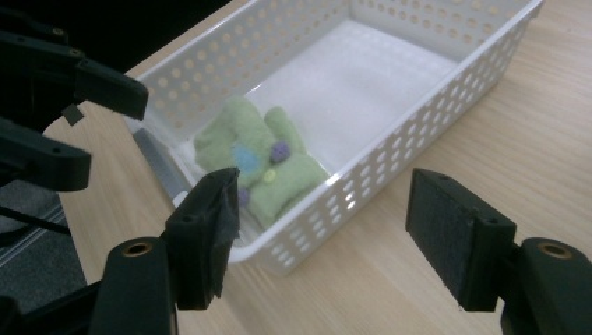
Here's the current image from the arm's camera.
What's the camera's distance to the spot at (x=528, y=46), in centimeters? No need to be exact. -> about 28 centimeters
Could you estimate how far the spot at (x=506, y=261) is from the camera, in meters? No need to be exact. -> about 0.07 meters
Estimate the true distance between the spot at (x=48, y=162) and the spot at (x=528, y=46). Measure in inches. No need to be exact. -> about 15 inches
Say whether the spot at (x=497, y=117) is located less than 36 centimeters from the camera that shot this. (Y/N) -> Y
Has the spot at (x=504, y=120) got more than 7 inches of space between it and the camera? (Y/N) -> Y
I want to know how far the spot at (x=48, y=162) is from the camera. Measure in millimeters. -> about 119 millimeters
